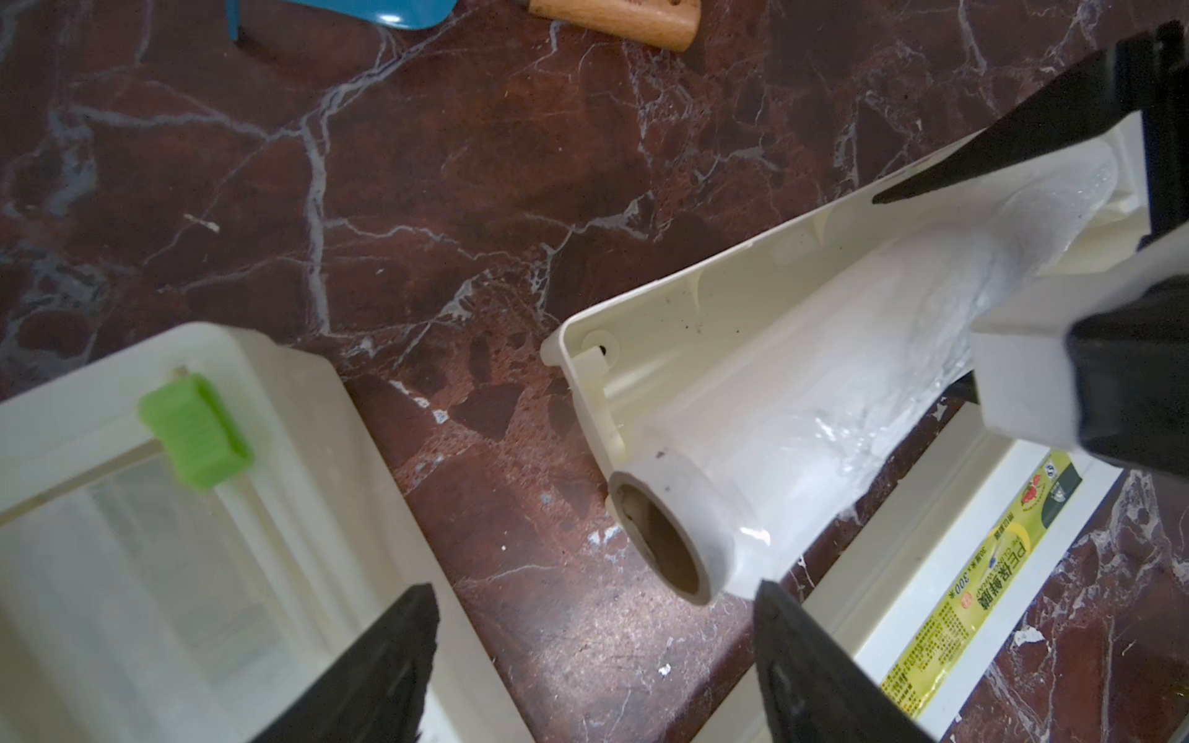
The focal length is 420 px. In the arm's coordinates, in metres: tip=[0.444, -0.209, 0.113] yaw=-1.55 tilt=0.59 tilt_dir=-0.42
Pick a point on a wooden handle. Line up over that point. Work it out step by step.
Wooden handle: pixel (633, 24)
Going straight down, the gripper lands at: (533, 501)
Offset right in the picture ≈ 0.042 m
Offset up in the picture ≈ 0.205 m
Picture right, in the arm's axes = (cos(yaw), sin(yaw)) = (cos(-1.55), sin(-1.55)) = (0.021, -1.000)
Picture up, in the arm's axes = (-sin(yaw), cos(yaw)) = (1.000, 0.021)
Move = offset right · picture right + offset up · picture up = 0.042 · (0.021, -1.000) + 0.205 · (1.000, 0.021) = (0.206, -0.038) m
Target = tip + move = (0.444, -0.209) + (0.206, -0.038) = (0.650, -0.247) m
Length of the move = √(0.206² + (-0.038)²) = 0.209 m
Lined up before the move (within 0.02 m)? 0.209 ≥ 0.02, so no
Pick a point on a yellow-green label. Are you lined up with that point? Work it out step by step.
Yellow-green label: pixel (914, 679)
Going straight down, the gripper lands at: (533, 501)
Offset right in the picture ≈ 0.184 m
Offset up in the picture ≈ -0.088 m
Picture right, in the arm's axes = (cos(yaw), sin(yaw)) = (cos(-1.55), sin(-1.55)) = (0.021, -1.000)
Picture up, in the arm's axes = (-sin(yaw), cos(yaw)) = (1.000, 0.021)
Move = offset right · picture right + offset up · picture up = 0.184 · (0.021, -1.000) + (-0.088) · (1.000, 0.021) = (-0.084, -0.186) m
Target = tip + move = (0.444, -0.209) + (-0.084, -0.186) = (0.360, -0.395) m
Length of the move = √((-0.084)² + (-0.186)²) = 0.204 m
Lined up (within 0.02 m)? 0.204 ≥ 0.02, so no
